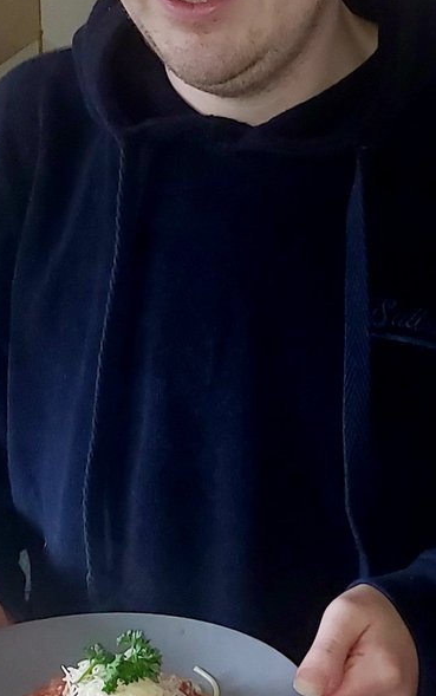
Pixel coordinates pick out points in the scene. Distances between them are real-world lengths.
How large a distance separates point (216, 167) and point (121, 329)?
0.13 meters

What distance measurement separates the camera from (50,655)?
0.91 metres

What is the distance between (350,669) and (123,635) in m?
0.16

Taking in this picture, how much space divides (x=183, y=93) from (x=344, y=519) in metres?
0.32

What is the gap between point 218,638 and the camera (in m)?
0.89

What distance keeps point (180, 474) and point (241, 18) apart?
0.31m

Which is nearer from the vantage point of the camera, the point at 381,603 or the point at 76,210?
the point at 381,603

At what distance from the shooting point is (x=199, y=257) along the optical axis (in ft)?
3.07

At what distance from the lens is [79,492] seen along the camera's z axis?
0.97 meters

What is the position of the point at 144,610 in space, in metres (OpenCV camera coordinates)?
(-0.05, 0.19, 0.98)

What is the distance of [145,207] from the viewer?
0.95 meters

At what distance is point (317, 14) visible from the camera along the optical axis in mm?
891

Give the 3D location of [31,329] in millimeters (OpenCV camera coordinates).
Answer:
(-134, -14, 985)

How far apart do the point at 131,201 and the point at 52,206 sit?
7 centimetres

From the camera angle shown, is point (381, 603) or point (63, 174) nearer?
point (381, 603)

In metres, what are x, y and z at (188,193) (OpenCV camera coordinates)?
(-0.02, -0.11, 0.94)

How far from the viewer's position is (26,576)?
115cm

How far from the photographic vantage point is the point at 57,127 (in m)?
0.99

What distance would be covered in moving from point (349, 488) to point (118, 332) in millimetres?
193

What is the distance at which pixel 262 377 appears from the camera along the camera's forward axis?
3.02 feet
